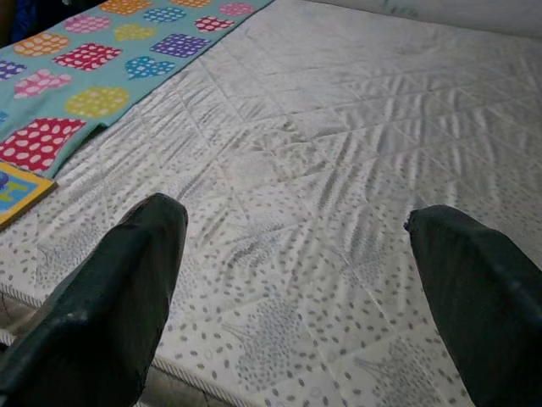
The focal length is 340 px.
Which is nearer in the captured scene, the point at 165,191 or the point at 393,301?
the point at 393,301

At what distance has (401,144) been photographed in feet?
2.29

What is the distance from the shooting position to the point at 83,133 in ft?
2.20

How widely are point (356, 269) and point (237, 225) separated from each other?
18.5 cm

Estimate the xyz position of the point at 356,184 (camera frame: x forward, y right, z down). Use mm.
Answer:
(606, 151, -31)

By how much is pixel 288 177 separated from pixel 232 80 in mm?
374

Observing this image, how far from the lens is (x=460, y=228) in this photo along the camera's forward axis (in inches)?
3.12

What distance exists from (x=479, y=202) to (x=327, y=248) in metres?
0.30

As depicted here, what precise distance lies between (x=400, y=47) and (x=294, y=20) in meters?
0.37

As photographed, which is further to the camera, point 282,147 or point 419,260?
point 282,147

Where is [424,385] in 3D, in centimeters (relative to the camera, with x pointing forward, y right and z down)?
(38.2, 17.0, 20.3)

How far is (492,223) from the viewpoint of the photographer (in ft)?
1.84

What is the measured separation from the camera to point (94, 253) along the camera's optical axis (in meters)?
0.07

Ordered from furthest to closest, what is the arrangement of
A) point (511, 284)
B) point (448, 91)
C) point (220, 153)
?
point (448, 91) → point (220, 153) → point (511, 284)

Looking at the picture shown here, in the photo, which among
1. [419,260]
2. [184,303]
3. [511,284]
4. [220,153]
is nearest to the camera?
[511,284]

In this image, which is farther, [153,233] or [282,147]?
[282,147]

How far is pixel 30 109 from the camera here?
0.73 meters

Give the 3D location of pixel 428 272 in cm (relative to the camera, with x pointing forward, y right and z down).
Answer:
(9.3, 4.2, 1.9)

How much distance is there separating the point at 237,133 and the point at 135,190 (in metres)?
0.23

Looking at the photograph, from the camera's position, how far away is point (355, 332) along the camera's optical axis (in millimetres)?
420

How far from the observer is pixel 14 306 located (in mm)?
437

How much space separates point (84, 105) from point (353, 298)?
684 millimetres

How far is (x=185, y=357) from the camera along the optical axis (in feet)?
1.29
